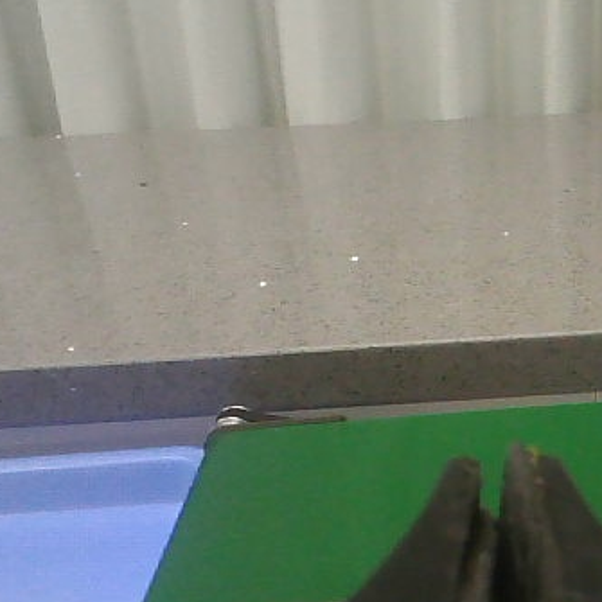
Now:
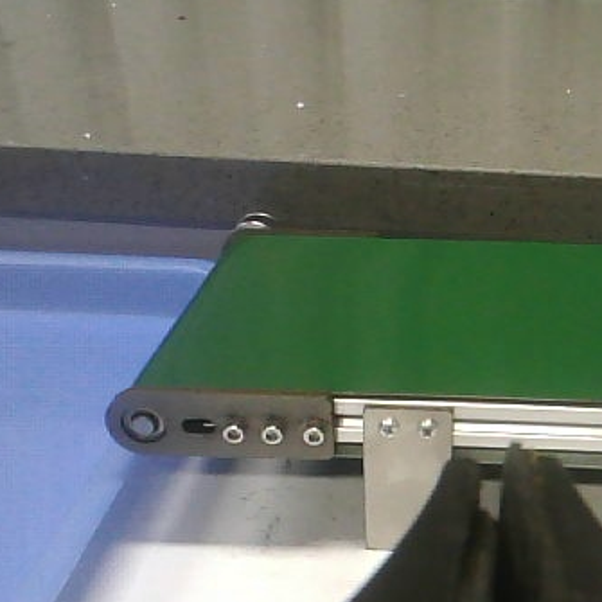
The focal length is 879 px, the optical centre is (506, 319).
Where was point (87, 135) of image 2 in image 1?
[71, 349]
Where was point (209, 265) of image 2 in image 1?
[195, 456]
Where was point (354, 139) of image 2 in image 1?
[315, 319]
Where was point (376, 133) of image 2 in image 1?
[334, 310]
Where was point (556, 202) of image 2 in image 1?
[500, 362]
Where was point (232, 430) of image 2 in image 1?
out of view
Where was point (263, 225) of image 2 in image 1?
[238, 419]
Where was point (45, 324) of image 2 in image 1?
[48, 526]
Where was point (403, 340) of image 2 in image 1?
[372, 536]
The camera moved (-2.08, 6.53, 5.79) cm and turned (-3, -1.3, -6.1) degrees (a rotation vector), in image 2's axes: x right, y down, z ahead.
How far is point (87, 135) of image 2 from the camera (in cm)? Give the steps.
Match in image 1: (71, 349)
Lens distortion: small
With the camera's turn undone = (71, 349) rotated by (3, 1.3, 6.1) degrees = (97, 258)
Shift in y = 258 − 135 = 123 px
Pixels from centre = 258 − 319 = -61 px
Depth = (focal length × move down − pixels from centre × move ahead) / shift = (879 × 6.53 − (-61) × 5.79) / 123 = (5739.87 − (-353.19)) / 123 = 6093.06 / 123 = 49.5 cm
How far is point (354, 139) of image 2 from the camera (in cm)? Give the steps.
Match in image 1: (315, 319)
Lens distortion: small
With the camera's turn undone = (315, 319) rotated by (3, 1.3, 6.1) degrees = (339, 254)
Shift in y = 254 − 139 = 115 px
Pixels from centre = 254 − 319 = -65 px
Depth = (focal length × move down − pixels from centre × move ahead) / shift = (879 × 6.53 − (-65) × 5.79) / 115 = (5739.87 − (-376.35)) / 115 = 6116.22 / 115 = 53.2 cm
